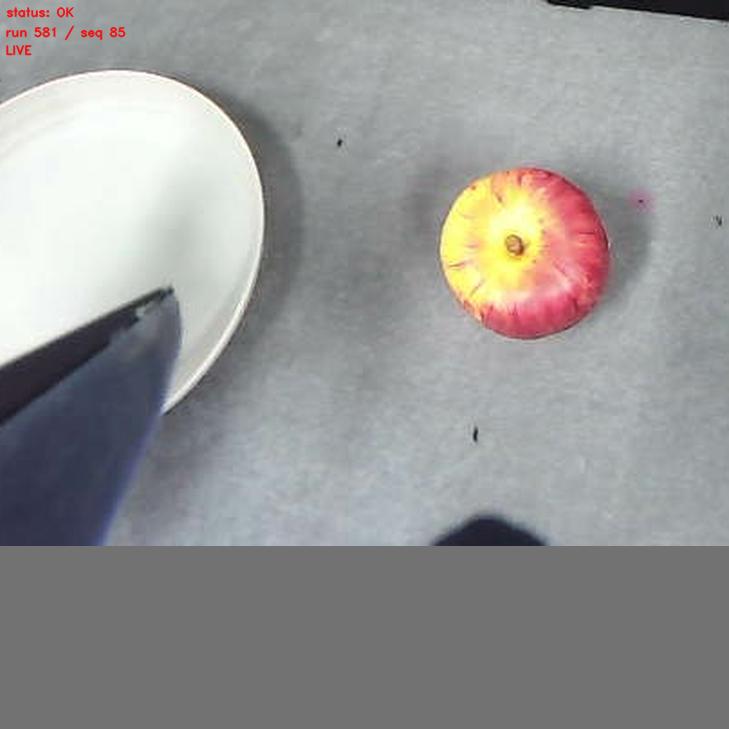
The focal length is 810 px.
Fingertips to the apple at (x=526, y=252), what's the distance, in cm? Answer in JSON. {"answer_cm": 19.6}
